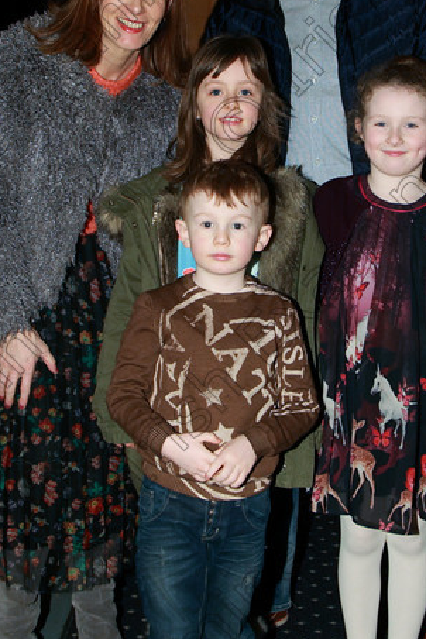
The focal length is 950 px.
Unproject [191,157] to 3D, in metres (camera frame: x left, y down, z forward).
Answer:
(0.04, -0.31, 1.82)

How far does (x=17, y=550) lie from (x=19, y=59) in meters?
1.00

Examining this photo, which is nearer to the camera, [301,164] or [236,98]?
[236,98]

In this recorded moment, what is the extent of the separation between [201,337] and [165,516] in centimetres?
32

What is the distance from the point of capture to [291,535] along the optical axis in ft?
7.38

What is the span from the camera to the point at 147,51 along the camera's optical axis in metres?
2.05

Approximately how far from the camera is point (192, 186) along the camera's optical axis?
163 centimetres

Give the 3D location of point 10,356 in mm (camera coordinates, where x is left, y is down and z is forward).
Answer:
(397, 70, 1896)

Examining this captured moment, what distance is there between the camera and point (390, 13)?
2.09 meters

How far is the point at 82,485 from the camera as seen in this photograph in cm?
200

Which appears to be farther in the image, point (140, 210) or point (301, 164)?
point (301, 164)

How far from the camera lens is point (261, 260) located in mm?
1795

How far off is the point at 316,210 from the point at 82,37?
588 mm

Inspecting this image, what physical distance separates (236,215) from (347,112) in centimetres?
59

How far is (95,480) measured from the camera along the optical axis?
2.01 m

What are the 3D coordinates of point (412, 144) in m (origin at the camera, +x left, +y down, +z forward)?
(-0.38, -0.33, 1.78)

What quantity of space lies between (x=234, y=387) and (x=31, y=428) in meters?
0.54

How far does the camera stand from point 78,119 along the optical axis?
1.89 metres

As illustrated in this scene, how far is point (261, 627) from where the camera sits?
7.39 ft

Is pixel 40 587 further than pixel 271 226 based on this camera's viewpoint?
Yes

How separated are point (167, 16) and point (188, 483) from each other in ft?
3.32
